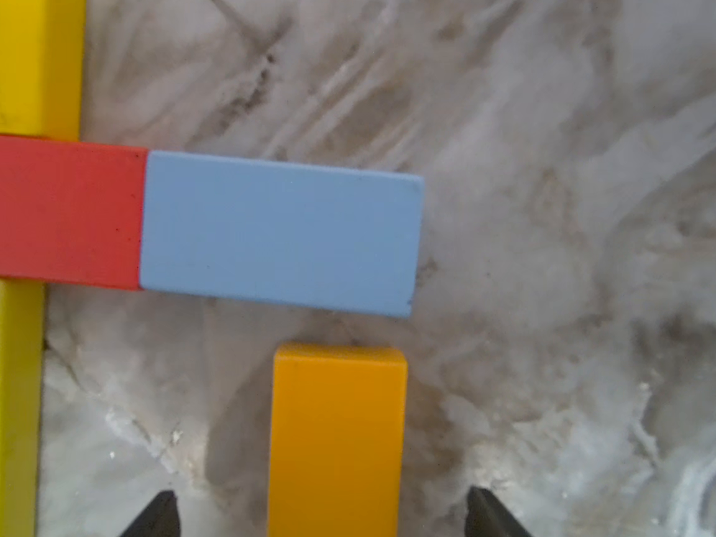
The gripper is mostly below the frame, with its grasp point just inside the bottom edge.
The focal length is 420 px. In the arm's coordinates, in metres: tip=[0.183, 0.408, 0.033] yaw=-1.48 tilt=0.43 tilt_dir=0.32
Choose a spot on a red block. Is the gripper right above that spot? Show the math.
Red block: pixel (15, 208)
Spot straight below the gripper: (328, 513)
Error right in the picture ≈ -0.069 m
Error up in the picture ≈ 0.065 m
Picture right, in the arm's axes = (cos(yaw), sin(yaw)) = (cos(-1.48), sin(-1.48)) = (0.091, -0.996)
Picture up, in the arm's axes = (-sin(yaw), cos(yaw)) = (0.996, 0.091)
Move = error right × picture right + error up × picture up = -0.069 × (0.091, -0.996) + 0.065 × (0.996, 0.091) = (0.058, 0.075) m
New position = tip + move = (0.183, 0.408) + (0.058, 0.075) = (0.241, 0.483) m
Distance to move = √(0.058² + 0.075²) = 0.095 m
Lined up (within 0.02 m)? 0.095 ≥ 0.02, so no
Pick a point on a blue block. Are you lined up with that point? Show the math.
Blue block: pixel (280, 233)
Spot straight below the gripper: (328, 513)
Error right in the picture ≈ -0.011 m
Error up in the picture ≈ 0.059 m
Picture right, in the arm's axes = (cos(yaw), sin(yaw)) = (cos(-1.48), sin(-1.48)) = (0.091, -0.996)
Picture up, in the arm's axes = (-sin(yaw), cos(yaw)) = (0.996, 0.091)
Move = error right × picture right + error up × picture up = -0.011 × (0.091, -0.996) + 0.059 × (0.996, 0.091) = (0.058, 0.016) m
New position = tip + move = (0.183, 0.408) + (0.058, 0.016) = (0.241, 0.424) m
Distance to move = √(0.058² + 0.016²) = 0.060 m
Lined up (within 0.02 m)? 0.060 ≥ 0.02, so no
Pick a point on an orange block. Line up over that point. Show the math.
Orange block: pixel (335, 407)
Spot straight below the gripper: (328, 513)
Error right in the picture ≈ 0.001 m
Error up in the picture ≈ 0.024 m
Picture right, in the arm's axes = (cos(yaw), sin(yaw)) = (cos(-1.48), sin(-1.48)) = (0.091, -0.996)
Picture up, in the arm's axes = (-sin(yaw), cos(yaw)) = (0.996, 0.091)
Move = error right × picture right + error up × picture up = 0.001 × (0.091, -0.996) + 0.024 × (0.996, 0.091) = (0.024, 0.001) m
New position = tip + move = (0.183, 0.408) + (0.024, 0.001) = (0.207, 0.409) m
Distance to move = √(0.024² + 0.001²) = 0.024 m
Lined up already (within 0.02 m)? 0.024 ≥ 0.02, so no
